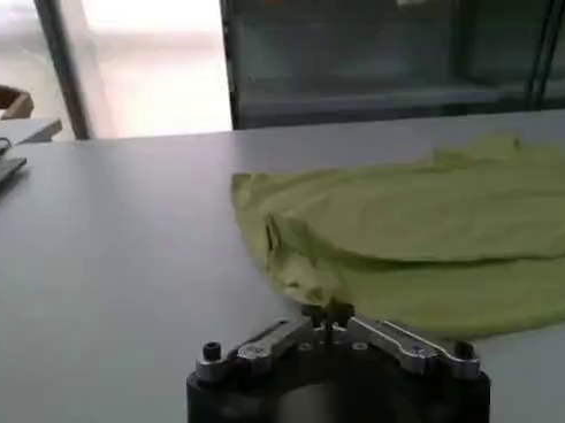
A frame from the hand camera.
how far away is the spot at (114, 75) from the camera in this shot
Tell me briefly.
164.7 cm.
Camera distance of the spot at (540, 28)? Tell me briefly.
Its depth is about 109.0 cm.
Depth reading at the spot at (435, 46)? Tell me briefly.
I'd estimate 150.7 cm.
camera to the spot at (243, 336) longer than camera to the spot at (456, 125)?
No
